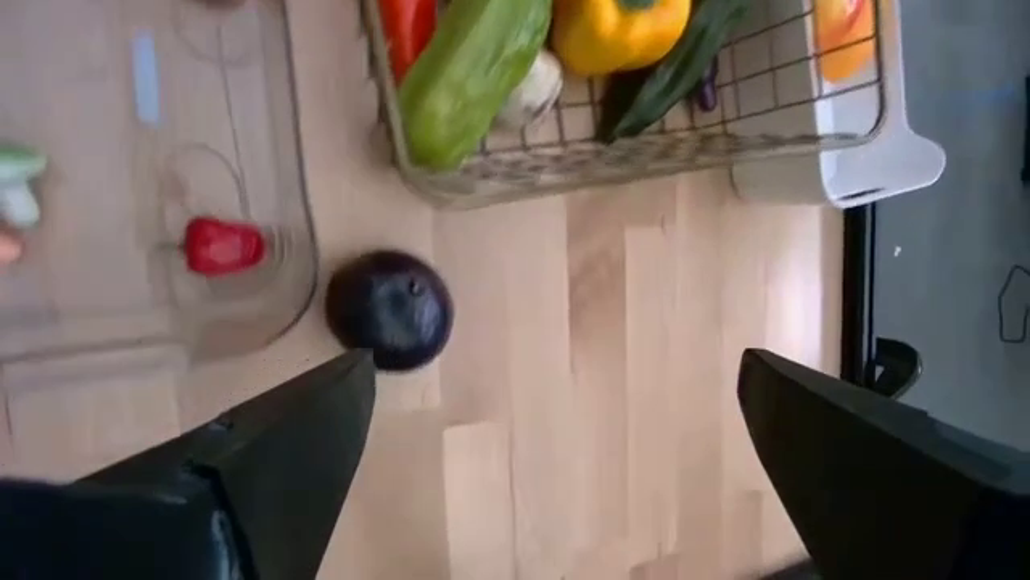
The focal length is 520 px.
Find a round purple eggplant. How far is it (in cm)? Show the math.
Position in the image: (390, 306)
Endpoints: (337, 272), (446, 343)
Size in the image = sqrt((446 - 337)**2 + (343 - 272)**2) = 130 px
Actual size ~ 6.7 cm
Distance from the camera = focal length * actual size / size in the image = 520 * 6.7 / 130 = 26.8 cm
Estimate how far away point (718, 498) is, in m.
0.425
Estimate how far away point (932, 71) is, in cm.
167.4
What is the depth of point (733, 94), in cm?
38.1
